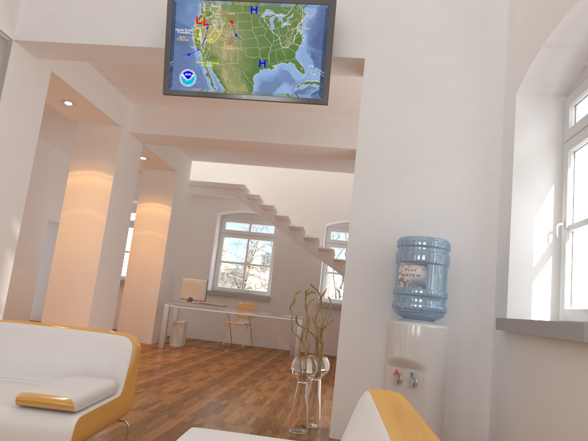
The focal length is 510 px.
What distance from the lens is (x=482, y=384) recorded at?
3.69 meters

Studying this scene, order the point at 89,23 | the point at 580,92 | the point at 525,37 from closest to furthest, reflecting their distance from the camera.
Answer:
the point at 580,92
the point at 525,37
the point at 89,23

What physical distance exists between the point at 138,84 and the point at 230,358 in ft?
13.7

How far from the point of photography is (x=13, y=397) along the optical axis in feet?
7.98

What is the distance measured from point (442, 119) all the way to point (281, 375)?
4008 millimetres

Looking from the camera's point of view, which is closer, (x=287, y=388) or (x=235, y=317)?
(x=287, y=388)

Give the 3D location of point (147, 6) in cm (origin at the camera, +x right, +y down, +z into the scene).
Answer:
(-130, -190, 450)

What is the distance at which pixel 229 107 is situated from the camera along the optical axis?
6.75 metres

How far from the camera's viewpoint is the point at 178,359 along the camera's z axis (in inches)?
276

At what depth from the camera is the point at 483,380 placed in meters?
3.69

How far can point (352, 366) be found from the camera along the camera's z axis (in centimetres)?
380

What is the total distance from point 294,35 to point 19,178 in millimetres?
2928

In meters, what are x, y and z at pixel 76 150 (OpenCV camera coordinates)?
(-2.90, -0.93, 6.80)

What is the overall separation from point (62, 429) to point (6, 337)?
38.3 inches

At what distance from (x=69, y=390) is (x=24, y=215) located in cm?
772

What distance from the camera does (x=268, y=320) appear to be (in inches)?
405

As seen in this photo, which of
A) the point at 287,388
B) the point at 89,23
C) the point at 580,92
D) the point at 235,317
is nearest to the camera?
the point at 580,92

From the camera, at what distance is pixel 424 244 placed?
3463 millimetres

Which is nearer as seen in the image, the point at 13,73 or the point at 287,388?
the point at 13,73

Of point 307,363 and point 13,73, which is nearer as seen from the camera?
point 307,363

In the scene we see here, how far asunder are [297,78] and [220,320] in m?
7.18

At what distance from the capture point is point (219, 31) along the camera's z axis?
4.17 meters

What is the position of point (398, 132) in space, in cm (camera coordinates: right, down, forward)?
(83, -70, 407)
